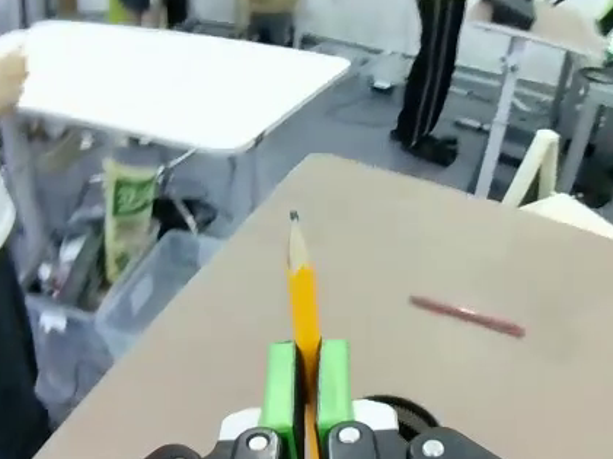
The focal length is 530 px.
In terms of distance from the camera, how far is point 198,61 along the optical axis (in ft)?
4.07

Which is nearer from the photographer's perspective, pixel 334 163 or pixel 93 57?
pixel 334 163

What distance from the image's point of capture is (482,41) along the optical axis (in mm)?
3686

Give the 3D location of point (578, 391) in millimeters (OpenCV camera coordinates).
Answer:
(296, 175, 505)

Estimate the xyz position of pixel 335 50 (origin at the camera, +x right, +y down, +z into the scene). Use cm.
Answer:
(23.3, -143.4, 407.1)

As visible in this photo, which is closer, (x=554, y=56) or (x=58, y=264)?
(x=58, y=264)

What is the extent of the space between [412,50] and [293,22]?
943mm

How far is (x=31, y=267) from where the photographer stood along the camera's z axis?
1.64m

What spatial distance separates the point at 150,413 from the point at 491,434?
0.33 metres

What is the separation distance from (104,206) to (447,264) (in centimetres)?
208.0

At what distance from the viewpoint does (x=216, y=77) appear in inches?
45.34

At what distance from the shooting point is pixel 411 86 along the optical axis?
255.6 cm

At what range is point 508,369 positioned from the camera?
52.8cm

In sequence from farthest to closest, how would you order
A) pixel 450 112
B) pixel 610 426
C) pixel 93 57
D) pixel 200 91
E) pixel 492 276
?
pixel 450 112 > pixel 93 57 > pixel 200 91 > pixel 492 276 > pixel 610 426

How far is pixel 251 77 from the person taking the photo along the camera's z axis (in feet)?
3.78

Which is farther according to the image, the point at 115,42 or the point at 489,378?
the point at 115,42

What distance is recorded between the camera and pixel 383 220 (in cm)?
73.6

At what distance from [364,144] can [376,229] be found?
2265 millimetres

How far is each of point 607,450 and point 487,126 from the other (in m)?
3.01

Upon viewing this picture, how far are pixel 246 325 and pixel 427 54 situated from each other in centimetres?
214.7

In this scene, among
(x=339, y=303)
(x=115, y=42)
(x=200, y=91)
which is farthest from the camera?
(x=115, y=42)

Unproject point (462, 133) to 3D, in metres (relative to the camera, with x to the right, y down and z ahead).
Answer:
(0.952, -0.588, 3.106)

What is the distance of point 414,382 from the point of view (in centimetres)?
51.1
